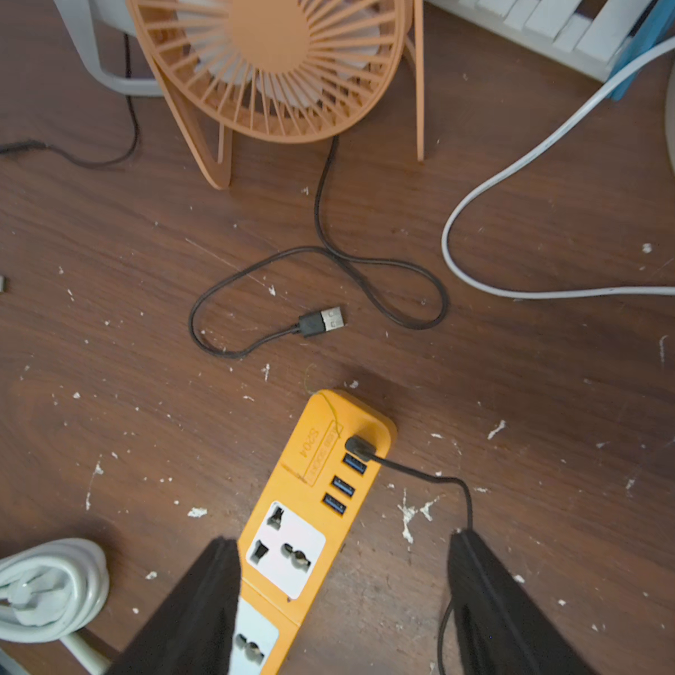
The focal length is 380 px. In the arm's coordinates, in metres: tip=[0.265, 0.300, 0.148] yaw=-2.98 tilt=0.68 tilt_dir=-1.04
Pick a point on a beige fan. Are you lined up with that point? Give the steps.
Beige fan: pixel (286, 68)
Spot straight below the gripper: (390, 471)
Error right in the image ≈ -0.041 m
Error up in the image ≈ 0.195 m
Image right, in the arm's axes = (cos(yaw), sin(yaw)) = (cos(-2.98), sin(-2.98)) = (-0.987, -0.161)
Image up, in the arm's axes = (-sin(yaw), cos(yaw)) = (0.161, -0.987)
Move = error right × image right + error up × image up = -0.041 × (-0.987, -0.161) + 0.195 × (0.161, -0.987) = (0.072, -0.186) m
New position = tip + move = (0.265, 0.300) + (0.072, -0.186) = (0.337, 0.114) m
Distance to move = √(0.072² + (-0.186)²) = 0.199 m
Lined up (within 0.02 m)? 0.199 ≥ 0.02, so no
